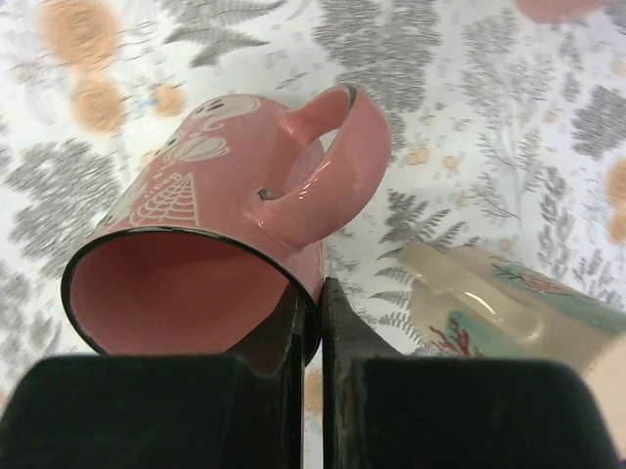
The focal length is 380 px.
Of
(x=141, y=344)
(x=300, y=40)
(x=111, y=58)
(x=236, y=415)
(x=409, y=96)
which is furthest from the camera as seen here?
(x=409, y=96)

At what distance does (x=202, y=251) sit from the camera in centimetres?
17.6

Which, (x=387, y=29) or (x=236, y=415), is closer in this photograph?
(x=236, y=415)

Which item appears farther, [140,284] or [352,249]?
[352,249]

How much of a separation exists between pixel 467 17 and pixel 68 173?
28.5 cm

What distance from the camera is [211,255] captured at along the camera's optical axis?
17.8 centimetres

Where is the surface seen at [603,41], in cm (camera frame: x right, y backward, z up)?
(22.8, -30.1, 15.6)

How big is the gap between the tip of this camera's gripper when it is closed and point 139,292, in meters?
0.07

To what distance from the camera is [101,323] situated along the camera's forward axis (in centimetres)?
13.4

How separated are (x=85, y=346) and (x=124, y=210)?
183 millimetres

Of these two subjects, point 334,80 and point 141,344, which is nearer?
point 141,344

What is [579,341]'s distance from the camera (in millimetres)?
183

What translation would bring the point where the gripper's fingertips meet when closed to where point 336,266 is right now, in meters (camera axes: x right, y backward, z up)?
(0.017, -0.134, -0.001)

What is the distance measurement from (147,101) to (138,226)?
158 mm

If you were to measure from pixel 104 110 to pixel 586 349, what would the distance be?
288mm

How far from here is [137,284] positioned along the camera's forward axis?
0.15 m

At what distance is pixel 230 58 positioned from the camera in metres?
0.24

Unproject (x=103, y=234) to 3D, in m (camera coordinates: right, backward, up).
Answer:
(-0.061, -0.108, 0.001)

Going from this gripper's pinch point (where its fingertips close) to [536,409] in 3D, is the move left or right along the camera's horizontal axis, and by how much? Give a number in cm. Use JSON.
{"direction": "right", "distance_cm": 1.9}

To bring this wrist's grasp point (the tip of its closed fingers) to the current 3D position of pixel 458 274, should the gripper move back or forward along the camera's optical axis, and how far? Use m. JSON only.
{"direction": "forward", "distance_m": 0.074}

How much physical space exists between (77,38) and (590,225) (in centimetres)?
41.0

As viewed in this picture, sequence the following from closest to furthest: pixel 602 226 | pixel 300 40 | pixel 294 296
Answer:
pixel 294 296, pixel 300 40, pixel 602 226

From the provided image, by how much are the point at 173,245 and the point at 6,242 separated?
13.8 cm

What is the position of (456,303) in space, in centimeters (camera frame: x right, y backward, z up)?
(9.3, -25.5, -4.3)

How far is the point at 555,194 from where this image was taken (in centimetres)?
31.9

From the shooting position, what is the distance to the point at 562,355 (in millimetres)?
184

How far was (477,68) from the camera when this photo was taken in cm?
27.9
